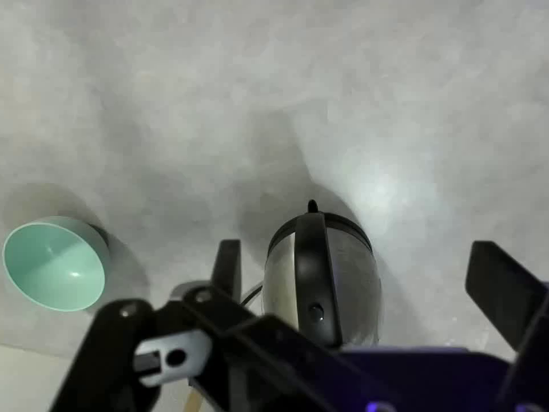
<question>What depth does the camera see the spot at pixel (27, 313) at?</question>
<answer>75.7 centimetres</answer>
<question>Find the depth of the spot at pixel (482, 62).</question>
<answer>51.0 centimetres</answer>
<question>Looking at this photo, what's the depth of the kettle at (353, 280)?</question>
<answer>48.4 centimetres</answer>
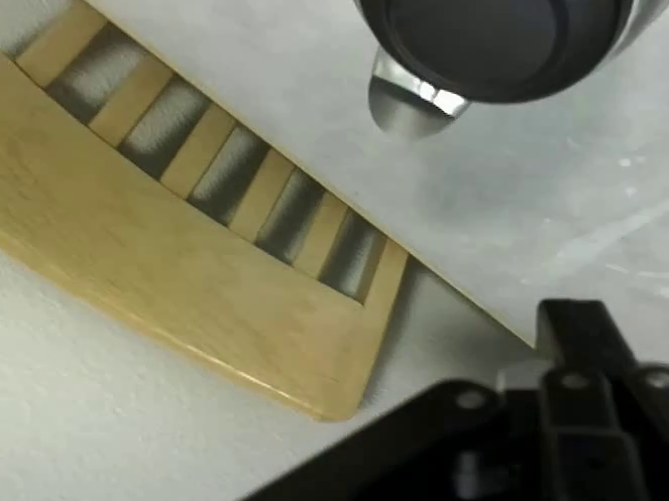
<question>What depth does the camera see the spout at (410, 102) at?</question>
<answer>28.1 centimetres</answer>
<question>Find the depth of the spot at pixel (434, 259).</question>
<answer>66.1 centimetres</answer>
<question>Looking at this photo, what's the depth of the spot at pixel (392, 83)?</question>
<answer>27.6 centimetres</answer>
